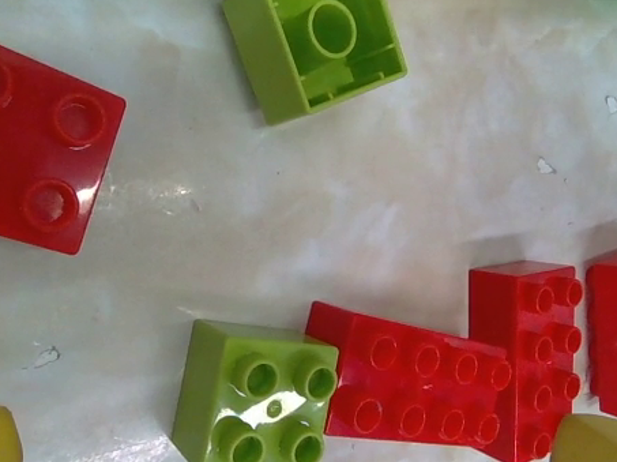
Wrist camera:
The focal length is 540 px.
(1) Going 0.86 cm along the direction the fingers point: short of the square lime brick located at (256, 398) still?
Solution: Yes.
